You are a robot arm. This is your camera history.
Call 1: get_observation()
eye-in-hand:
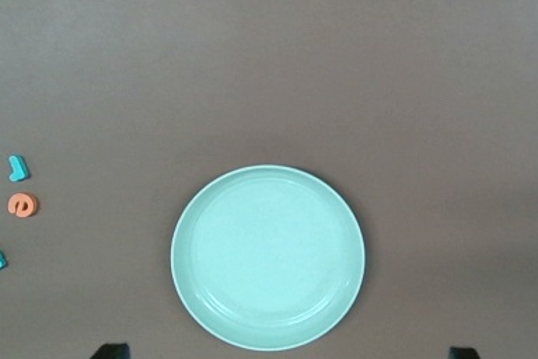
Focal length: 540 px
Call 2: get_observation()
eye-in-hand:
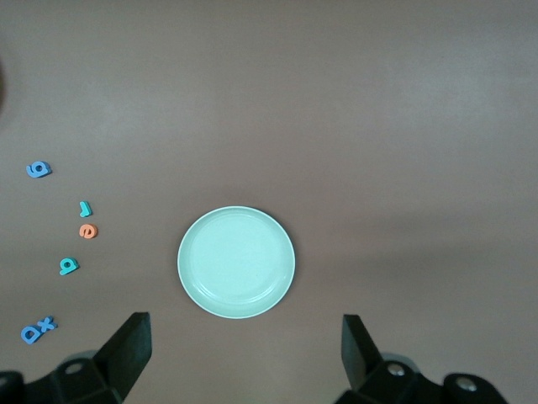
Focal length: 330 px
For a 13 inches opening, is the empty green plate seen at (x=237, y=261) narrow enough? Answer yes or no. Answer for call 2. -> Yes.
